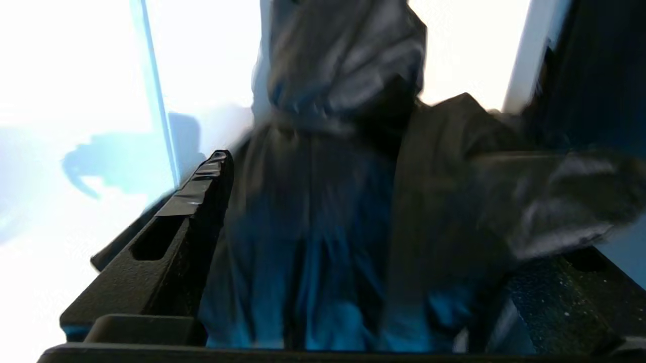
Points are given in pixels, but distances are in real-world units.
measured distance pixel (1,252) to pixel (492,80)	0.40 m
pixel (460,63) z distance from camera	0.23 m
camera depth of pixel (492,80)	0.25 m
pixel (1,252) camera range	0.25 m
